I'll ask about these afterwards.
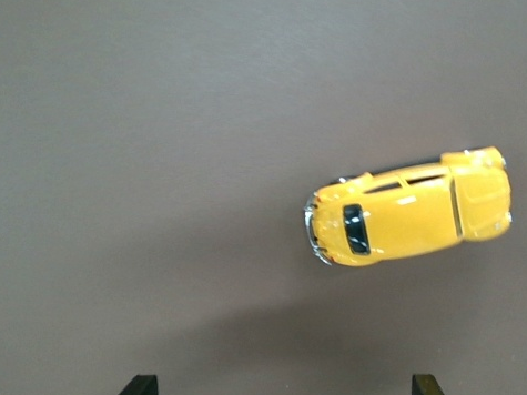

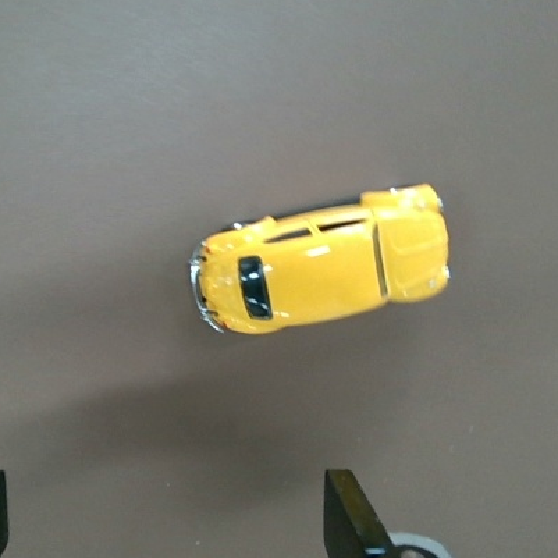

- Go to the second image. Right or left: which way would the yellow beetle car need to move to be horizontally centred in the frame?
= left
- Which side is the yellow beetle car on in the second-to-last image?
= right
